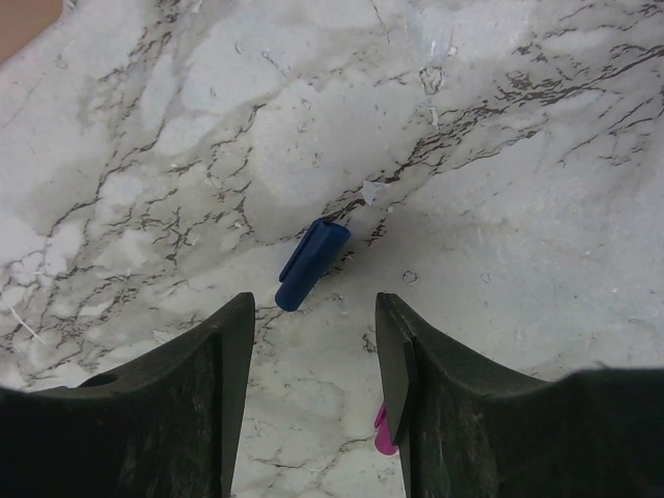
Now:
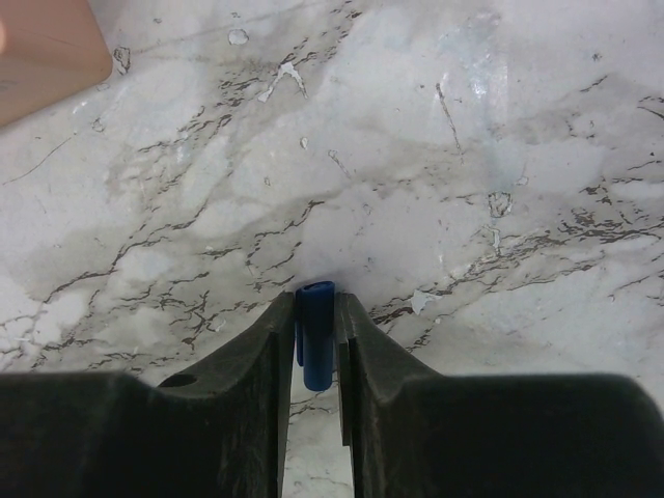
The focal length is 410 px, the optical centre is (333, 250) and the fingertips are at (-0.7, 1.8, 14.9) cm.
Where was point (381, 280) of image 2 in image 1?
[330, 175]
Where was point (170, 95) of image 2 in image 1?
[116, 21]
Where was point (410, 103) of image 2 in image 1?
out of view
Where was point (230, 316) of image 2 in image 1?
[202, 229]
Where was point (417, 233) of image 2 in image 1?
[357, 122]
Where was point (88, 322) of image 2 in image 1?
[86, 250]
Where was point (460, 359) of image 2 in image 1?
[419, 246]
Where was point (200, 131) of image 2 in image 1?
[147, 52]
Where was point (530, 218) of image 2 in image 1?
[465, 89]
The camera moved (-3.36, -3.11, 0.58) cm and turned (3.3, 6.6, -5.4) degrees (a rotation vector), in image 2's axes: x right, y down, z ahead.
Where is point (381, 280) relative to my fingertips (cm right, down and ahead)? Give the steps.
Match in image 1: (330, 175)
Lens distortion: small
Without the rotation = (330, 175) rotated by (-3.3, -6.6, 5.4) degrees = (289, 197)
Parallax in x = 289 − 381 = -92 px
Pixels from centre = 289 − 333 = -44 px
Depth = (focal length × move right − pixels from centre × move ahead) ÷ parallax = (410 × (-3.36) − (-44) × 0.58) ÷ (-92) = (-1377.6 − (-25.52)) ÷ (-92) = -1352.08 ÷ (-92) = 14.7 cm
Right of the camera = (x − centre x) × depth ÷ focal length = (381 − 333) × 14.7 ÷ 410 = 1.7 cm
Down from the camera = (y − centre y) × depth ÷ focal length = (280 − 250) × 14.7 ÷ 410 = 1.1 cm
Offset = (right, down, depth) − fingertips = (1.7, 1.1, 14.7) − (-0.7, 1.8, 14.9) = (2.4, -0.7, -0.2) cm
Between the fingers? maybe
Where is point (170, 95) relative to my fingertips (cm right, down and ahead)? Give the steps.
Match in image 1: (116, 21)
Lens distortion: small
Without the rotation = (116, 21) rotated by (-3.3, -6.6, 5.4) degrees = (83, 15)
Parallax in x = 83 − 170 = -87 px
Pixels from centre = 83 − 333 = -250 px
Depth = (focal length × move right − pixels from centre × move ahead) ÷ parallax = (410 × (-3.36) − (-250) × 0.58) ÷ (-87) = (-1377.6 − (-145)) ÷ (-87) = -1232.6 ÷ (-87) = 14.2 cm
Right of the camera = (x − centre x) × depth ÷ focal length = (170 − 333) × 14.2 ÷ 410 = -5.6 cm
Down from the camera = (y − centre y) × depth ÷ focal length = (95 − 250) × 14.2 ÷ 410 = -5.4 cm
Offset = (right, down, depth) − fingertips = (-5.6, -5.4, 14.2) − (-0.7, 1.8, 14.9) = (-4.9, -7.2, -0.7) cm
Between the fingers? no
